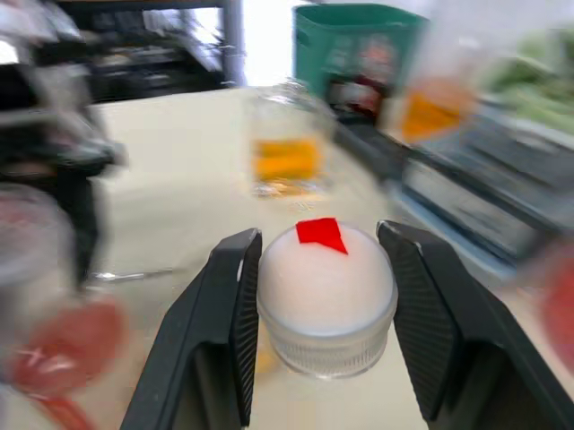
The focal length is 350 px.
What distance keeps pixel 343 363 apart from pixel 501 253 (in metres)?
0.331

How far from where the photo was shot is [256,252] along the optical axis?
0.091 m

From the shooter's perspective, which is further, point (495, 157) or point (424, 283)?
point (495, 157)

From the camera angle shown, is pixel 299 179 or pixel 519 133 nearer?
pixel 519 133

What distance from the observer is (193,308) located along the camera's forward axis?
0.210 feet

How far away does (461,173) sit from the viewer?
1.169 feet

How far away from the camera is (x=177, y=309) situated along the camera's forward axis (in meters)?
0.064

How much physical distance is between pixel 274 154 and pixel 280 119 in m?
0.044

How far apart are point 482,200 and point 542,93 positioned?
11.5cm

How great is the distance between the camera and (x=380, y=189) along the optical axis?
492 mm

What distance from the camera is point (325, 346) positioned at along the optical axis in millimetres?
75

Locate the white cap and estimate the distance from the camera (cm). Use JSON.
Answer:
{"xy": [326, 285], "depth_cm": 8.0}

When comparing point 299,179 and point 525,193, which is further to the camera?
point 299,179

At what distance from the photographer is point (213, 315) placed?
62 millimetres

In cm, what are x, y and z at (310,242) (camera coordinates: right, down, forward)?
(0.6, 0.7, 8.9)

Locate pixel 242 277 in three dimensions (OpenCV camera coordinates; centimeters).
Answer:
(-0.9, 1.4, 7.4)

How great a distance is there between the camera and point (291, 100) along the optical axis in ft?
1.331
